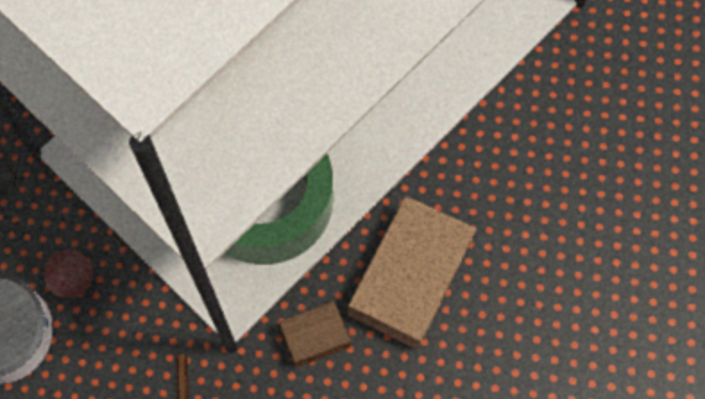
Is the spot at (x=9, y=331) nearer than 130 cm to the camera or not? yep
Judging from the image, how far is the ball at (x=68, y=274) from the spot at (x=9, y=331)? A rough figure will do. Use a full sentence. Taking depth into account, the ball at (x=68, y=274) and the spot at (x=9, y=331) are 7 cm apart.
Can you see whether the spot at (x=67, y=97) or the spot at (x=9, y=165) is farther from the camera? Use a full sentence. Of the spot at (x=67, y=97) and the spot at (x=9, y=165), the camera is farther from the spot at (x=9, y=165).
As seen in the photo, which lies farther from the camera: the spot at (x=204, y=172) or the spot at (x=526, y=72)? Use a full sentence. Between the spot at (x=204, y=172) and the spot at (x=526, y=72), the one lying at greater depth is the spot at (x=526, y=72).
